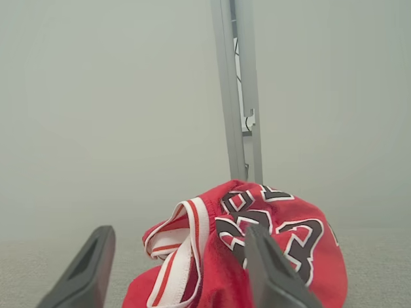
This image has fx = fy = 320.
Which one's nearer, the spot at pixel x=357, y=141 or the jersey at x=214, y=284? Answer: The jersey at x=214, y=284
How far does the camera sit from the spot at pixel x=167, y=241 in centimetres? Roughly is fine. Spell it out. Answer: Twenty-nine centimetres
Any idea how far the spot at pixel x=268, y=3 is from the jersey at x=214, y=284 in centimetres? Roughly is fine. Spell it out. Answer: Sixty centimetres
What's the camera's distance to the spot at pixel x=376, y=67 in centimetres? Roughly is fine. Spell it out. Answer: Sixty-five centimetres
